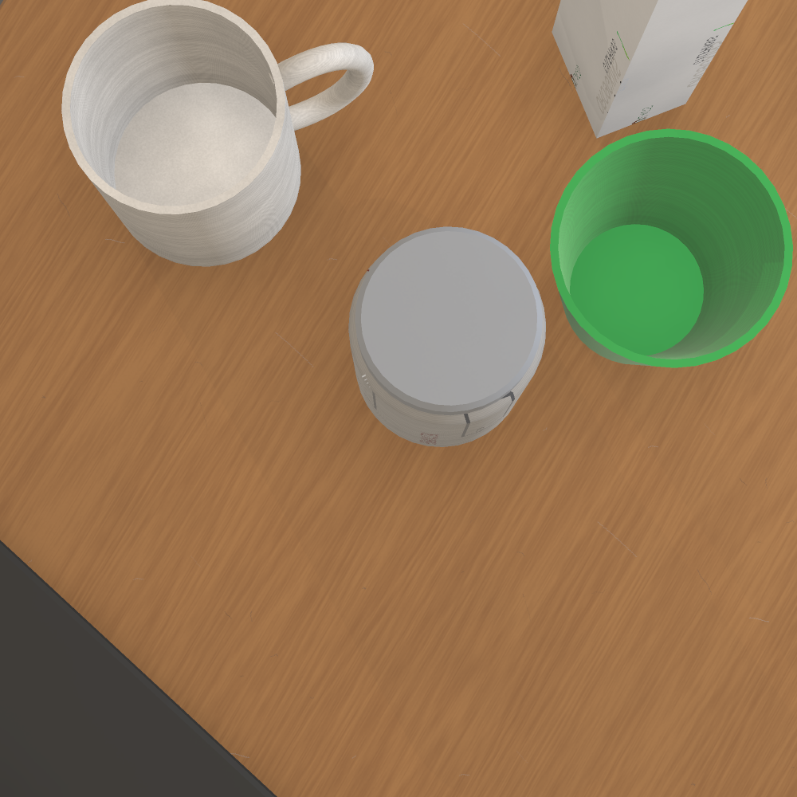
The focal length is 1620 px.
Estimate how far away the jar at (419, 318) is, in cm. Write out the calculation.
Real span ≈ 6.9 cm
Endpoints: (361, 280), (524, 388)
Span in the image = √((524 − 361)² + (388 − 280)²) = 196 px
Distance = focal length × real span / span in the image = 1620 × 6.9 / 196 = 57.0 cm
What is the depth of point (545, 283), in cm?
67.0
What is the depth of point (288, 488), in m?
0.66
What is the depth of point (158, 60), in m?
0.64
